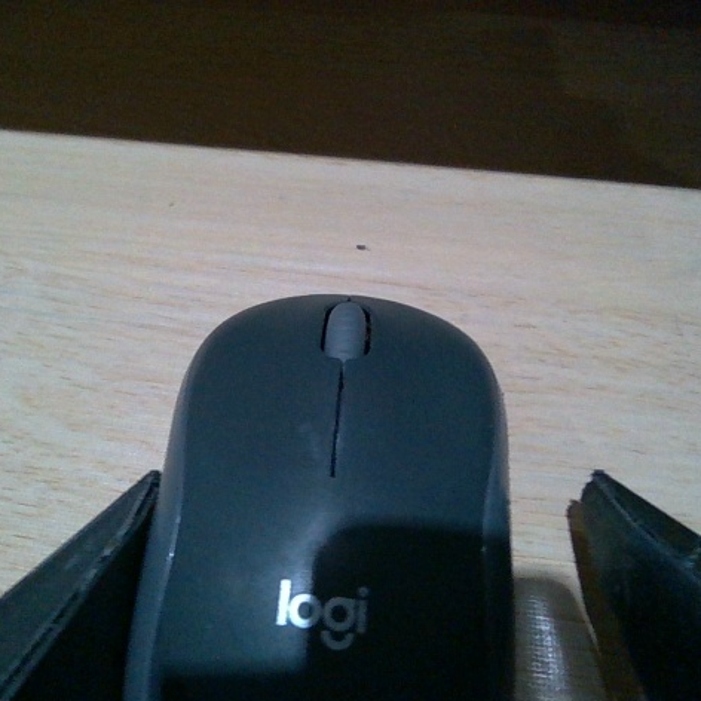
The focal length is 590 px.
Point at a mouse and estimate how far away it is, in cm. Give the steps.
Location: (340, 492)
Opposite edges: (159, 503), (508, 503)
Span in the image = 508 − 159 = 349 px
Real span ≈ 5.1 cm
Depth = focal length × real span / span in the image = 590 × 5.1 / 349 = 8.6 cm
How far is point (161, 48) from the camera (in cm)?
18.4
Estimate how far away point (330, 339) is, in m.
0.10
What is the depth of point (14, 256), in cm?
14.4
